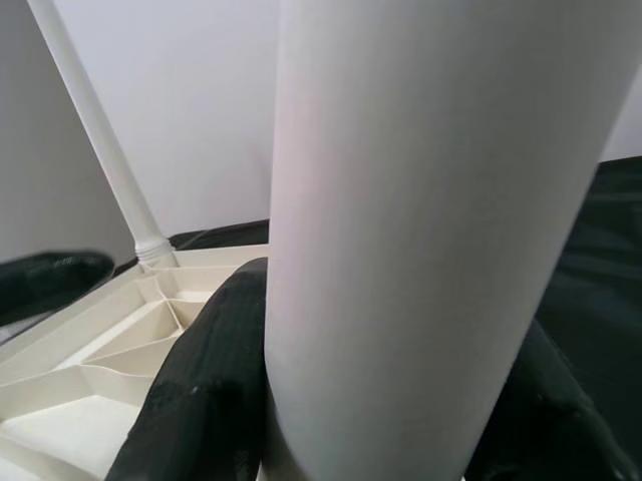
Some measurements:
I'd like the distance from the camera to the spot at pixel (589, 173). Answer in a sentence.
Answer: Seen from the camera, the spot at pixel (589, 173) lies at a depth of 5.3 centimeters.
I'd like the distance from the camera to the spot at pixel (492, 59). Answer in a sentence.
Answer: Seen from the camera, the spot at pixel (492, 59) lies at a depth of 4.3 centimeters.
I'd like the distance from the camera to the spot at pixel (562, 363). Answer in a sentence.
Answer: Seen from the camera, the spot at pixel (562, 363) lies at a depth of 6.4 centimeters.
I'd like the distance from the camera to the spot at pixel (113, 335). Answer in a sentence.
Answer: Seen from the camera, the spot at pixel (113, 335) lies at a depth of 36.3 centimeters.
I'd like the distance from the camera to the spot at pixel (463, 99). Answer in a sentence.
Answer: Seen from the camera, the spot at pixel (463, 99) lies at a depth of 4.4 centimeters.
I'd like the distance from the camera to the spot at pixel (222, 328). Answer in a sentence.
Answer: Seen from the camera, the spot at pixel (222, 328) lies at a depth of 6.3 centimeters.
